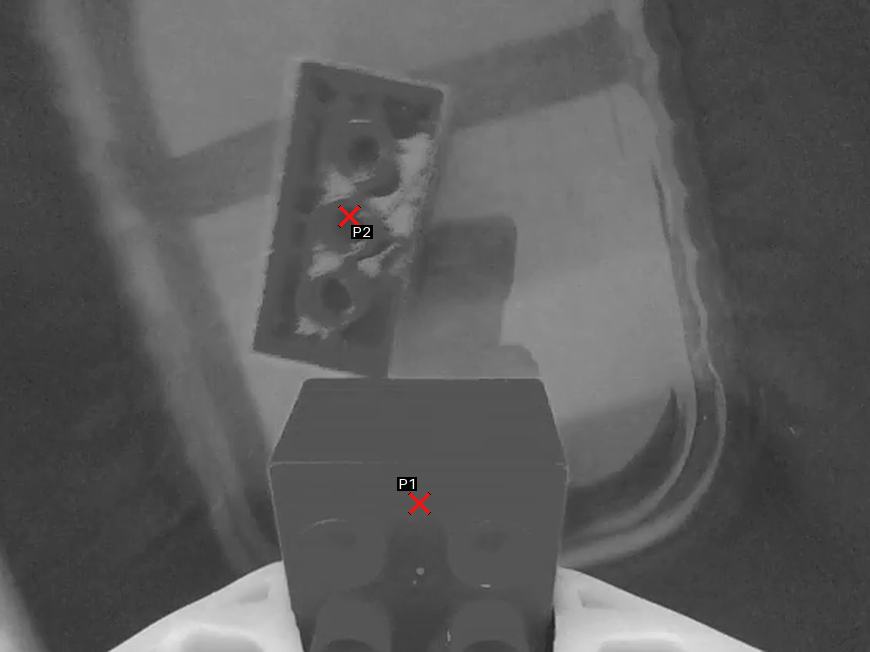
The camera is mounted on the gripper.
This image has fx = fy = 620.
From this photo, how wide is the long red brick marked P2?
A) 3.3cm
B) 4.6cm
A
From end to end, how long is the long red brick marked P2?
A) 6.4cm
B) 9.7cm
A
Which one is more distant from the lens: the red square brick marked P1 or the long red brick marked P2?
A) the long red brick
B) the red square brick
A
